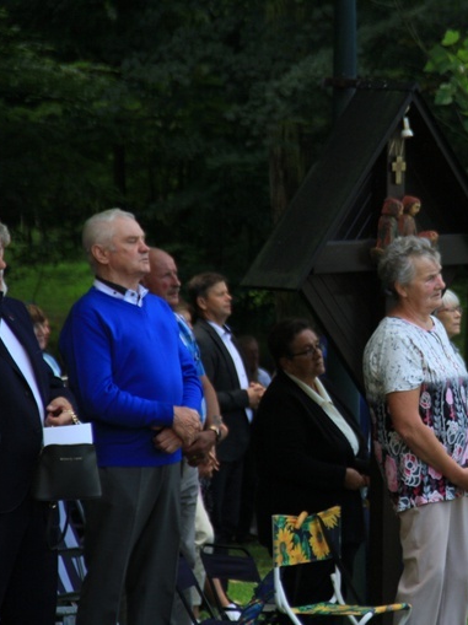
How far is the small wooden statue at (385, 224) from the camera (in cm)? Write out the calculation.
Endpoints: (391, 196), (375, 260)
Physical size ≈ 30.1 cm
Apparent size = √((391 - 375)² + (260 - 196)²) = 66 px
Focal length ≈ 2750 px
Distance from the camera = focal length × physical size / apparent size = 2750 × 30.1 / 66 = 1254.2 cm
